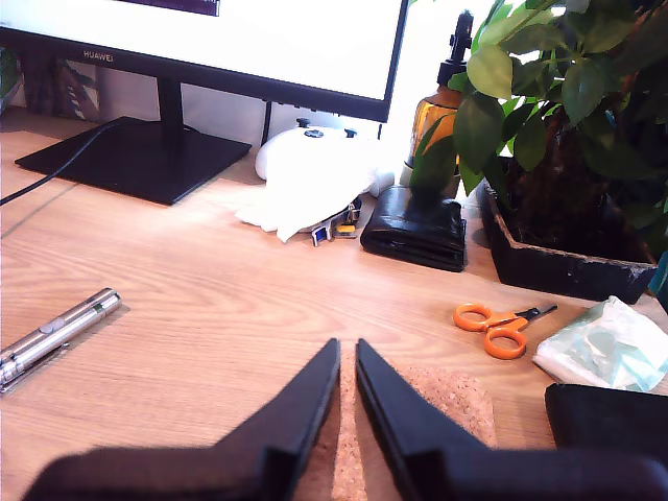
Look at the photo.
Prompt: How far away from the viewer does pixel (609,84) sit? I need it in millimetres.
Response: Roughly 320 millimetres from the viewpoint.

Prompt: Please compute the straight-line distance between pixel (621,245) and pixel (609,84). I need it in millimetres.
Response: approx 185 millimetres

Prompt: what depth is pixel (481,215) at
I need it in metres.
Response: The camera is 0.53 metres from pixel (481,215).

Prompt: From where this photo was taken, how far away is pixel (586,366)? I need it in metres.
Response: About 0.30 metres.

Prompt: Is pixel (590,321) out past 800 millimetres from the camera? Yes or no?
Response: No

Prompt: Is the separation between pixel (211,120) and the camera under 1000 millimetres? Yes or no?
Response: Yes

